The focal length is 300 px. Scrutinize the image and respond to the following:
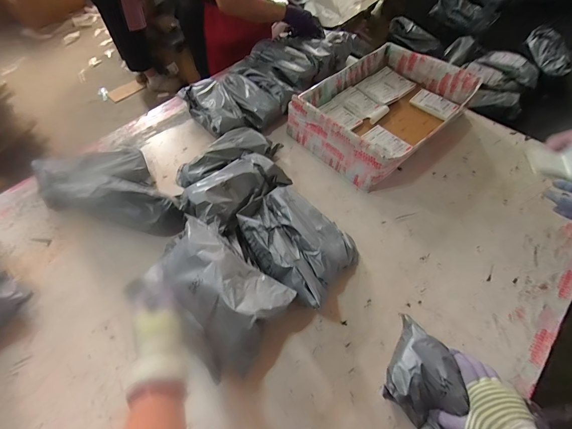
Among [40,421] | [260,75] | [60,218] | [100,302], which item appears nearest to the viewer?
[40,421]

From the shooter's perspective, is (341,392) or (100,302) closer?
(341,392)

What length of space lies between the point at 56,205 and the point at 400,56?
1101 mm

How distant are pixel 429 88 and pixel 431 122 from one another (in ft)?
0.53

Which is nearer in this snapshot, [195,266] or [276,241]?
[195,266]

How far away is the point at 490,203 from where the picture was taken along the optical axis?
792 mm

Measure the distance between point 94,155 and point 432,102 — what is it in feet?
3.21

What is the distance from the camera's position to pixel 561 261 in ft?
2.31

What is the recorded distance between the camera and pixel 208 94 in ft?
3.05

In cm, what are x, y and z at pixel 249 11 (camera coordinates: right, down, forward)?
(-12.2, -68.0, 101.6)

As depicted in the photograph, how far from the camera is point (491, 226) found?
749 millimetres

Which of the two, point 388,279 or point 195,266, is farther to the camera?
point 388,279

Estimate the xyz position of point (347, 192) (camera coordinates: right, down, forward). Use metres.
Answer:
(0.165, -0.060, 0.816)

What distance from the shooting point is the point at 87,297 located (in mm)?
666

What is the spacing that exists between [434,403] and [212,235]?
0.49 m

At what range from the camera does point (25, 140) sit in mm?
1401

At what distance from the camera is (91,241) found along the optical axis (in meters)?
0.74

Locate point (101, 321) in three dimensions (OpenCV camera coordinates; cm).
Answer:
(-38.9, 22.6, 64.1)

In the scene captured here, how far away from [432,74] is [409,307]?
74.4 cm

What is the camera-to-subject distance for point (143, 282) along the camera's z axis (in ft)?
1.96

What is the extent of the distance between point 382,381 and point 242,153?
1.974 ft

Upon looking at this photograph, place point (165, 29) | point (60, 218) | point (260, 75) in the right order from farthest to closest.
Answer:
point (165, 29), point (260, 75), point (60, 218)

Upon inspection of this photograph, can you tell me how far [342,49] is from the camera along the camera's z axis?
1090 millimetres
